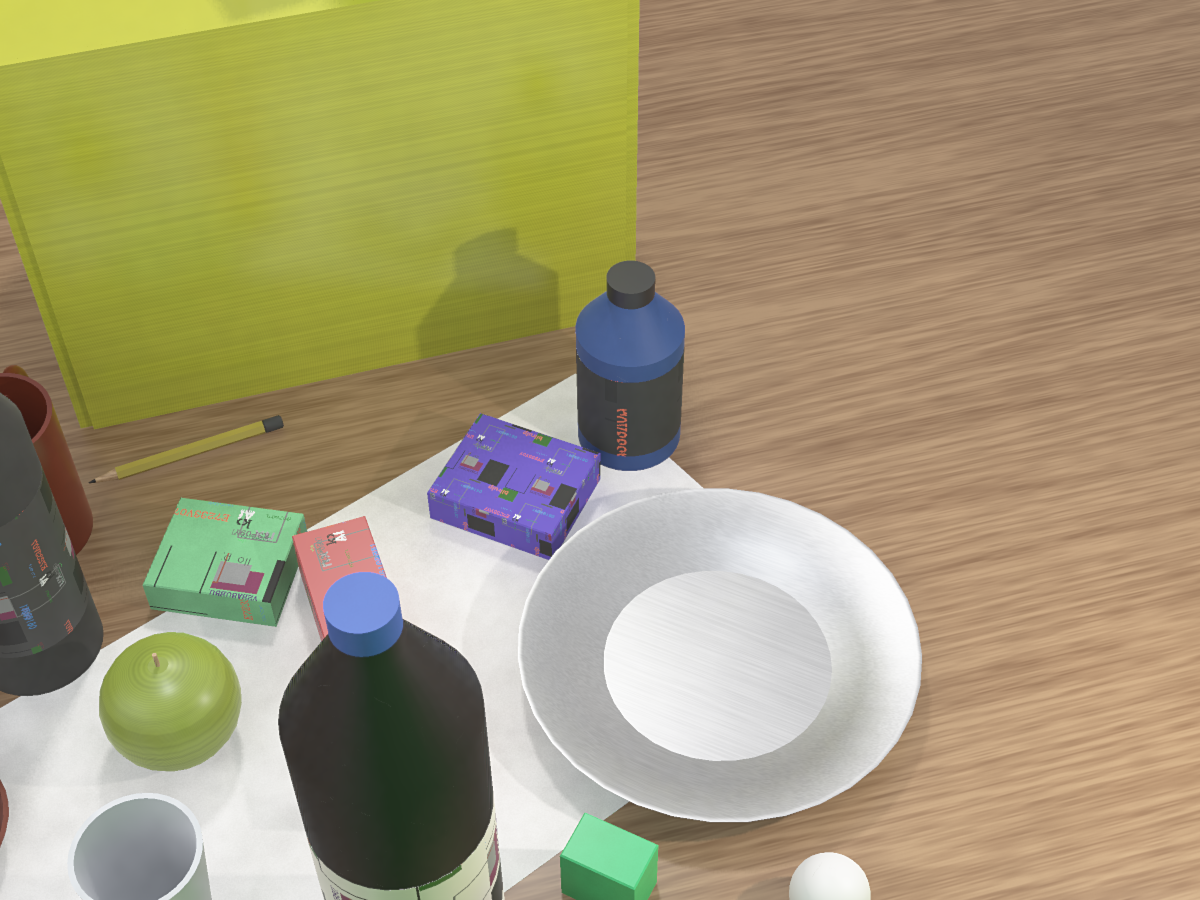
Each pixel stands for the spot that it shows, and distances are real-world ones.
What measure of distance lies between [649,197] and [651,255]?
66mm

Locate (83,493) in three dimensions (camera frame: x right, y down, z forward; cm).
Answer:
(-32.8, 2.8, 107.4)

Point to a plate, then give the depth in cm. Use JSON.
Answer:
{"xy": [719, 655], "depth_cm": 101.7}

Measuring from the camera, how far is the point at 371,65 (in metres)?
1.000

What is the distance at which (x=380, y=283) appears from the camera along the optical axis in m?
1.127

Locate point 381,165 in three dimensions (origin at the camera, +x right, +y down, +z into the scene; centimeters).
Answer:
(-13.6, -17.8, 105.6)

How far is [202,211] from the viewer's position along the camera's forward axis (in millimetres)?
1042

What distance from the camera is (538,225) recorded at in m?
1.131

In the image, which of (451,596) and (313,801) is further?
(451,596)

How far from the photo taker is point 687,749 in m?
0.974

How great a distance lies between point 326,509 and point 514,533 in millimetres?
129

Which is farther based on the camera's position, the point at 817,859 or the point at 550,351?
the point at 550,351

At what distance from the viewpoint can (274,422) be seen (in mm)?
1139

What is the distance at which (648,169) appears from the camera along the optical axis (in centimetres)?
132.6

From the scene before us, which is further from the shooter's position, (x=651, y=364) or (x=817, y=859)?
(x=651, y=364)

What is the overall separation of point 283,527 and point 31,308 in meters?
0.312

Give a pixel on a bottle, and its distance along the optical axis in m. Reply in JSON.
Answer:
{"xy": [390, 756], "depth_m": 0.689}

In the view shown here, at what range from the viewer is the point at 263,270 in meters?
1.090

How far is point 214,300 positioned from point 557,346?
24.3cm
